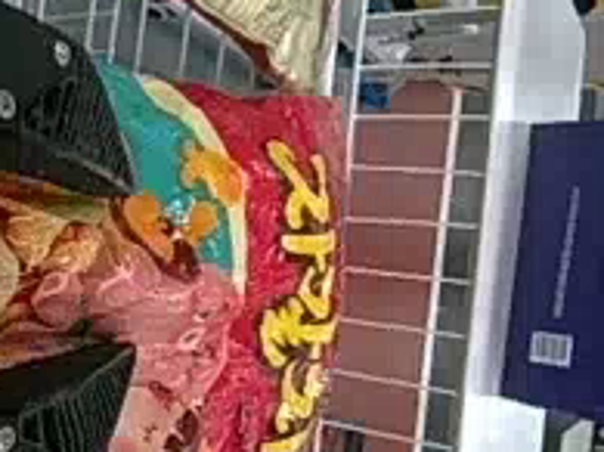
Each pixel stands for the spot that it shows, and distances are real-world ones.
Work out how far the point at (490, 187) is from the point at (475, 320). 208 millimetres
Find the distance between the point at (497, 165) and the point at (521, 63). 214 millimetres
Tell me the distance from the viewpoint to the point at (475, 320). 997 millimetres
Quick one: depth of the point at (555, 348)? 1087 millimetres
